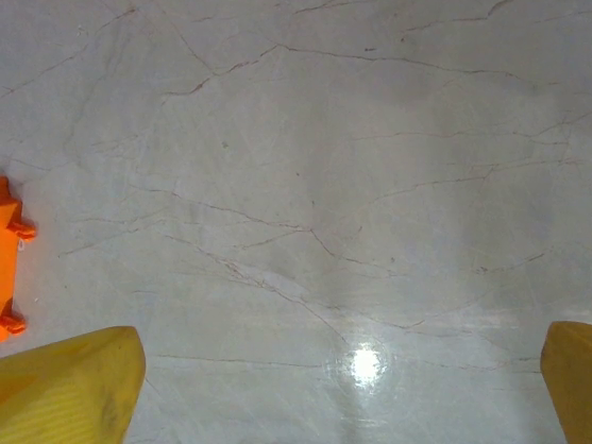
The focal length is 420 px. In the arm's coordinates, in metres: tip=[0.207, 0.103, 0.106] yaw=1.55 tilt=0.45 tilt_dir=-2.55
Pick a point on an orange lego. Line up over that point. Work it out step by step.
Orange lego: at (19, 231)
Where the gripper would land: (399, 248)
Offset right in the picture ≈ -0.223 m
Offset up in the picture ≈ 0.000 m
Picture right, in the arm's axes = (cos(yaw), sin(yaw)) = (cos(1.55), sin(1.55)) = (0.021, 1.000)
Picture up, in the arm's axes = (-sin(yaw), cos(yaw)) = (-1.000, 0.021)
Move = offset right × picture right + offset up × picture up = -0.223 × (0.021, 1.000) + 0.000 × (-1.000, 0.021) = (-0.005, -0.223) m
Target = tip + move = (0.207, 0.103) + (-0.005, -0.223) = (0.202, -0.120) m
Length of the move = √((-0.005)² + (-0.223)²) = 0.223 m
Lined up to begin with (within 0.02 m)? 0.223 ≥ 0.02, so no
